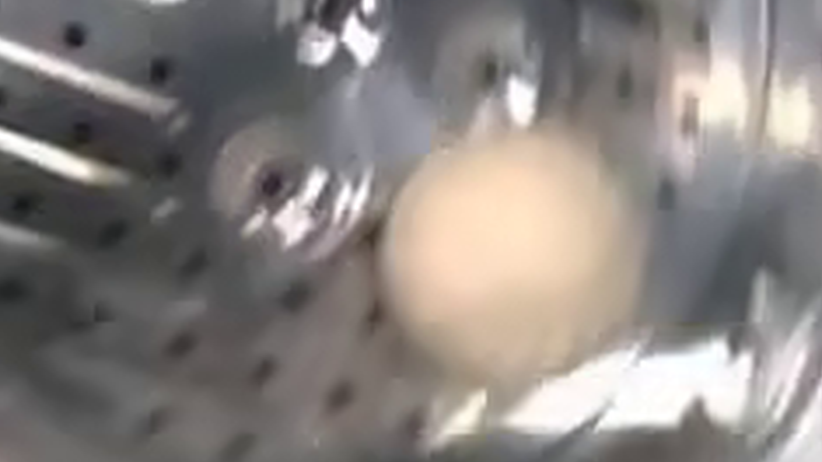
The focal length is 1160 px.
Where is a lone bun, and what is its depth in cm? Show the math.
Location: (519, 239)
Edge pixels: (399, 325), (618, 186)
Apparent span = √((618 − 399)² + (325 − 186)²) = 259 px
True span ≈ 7.2 cm
Distance = focal length × true span ÷ apparent span = 1160 × 7.2 ÷ 259 = 32.2 cm
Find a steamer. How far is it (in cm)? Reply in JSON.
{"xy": [351, 71], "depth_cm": 33.3}
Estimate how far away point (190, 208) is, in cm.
32.4
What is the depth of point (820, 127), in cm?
32.1
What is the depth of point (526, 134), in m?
0.346
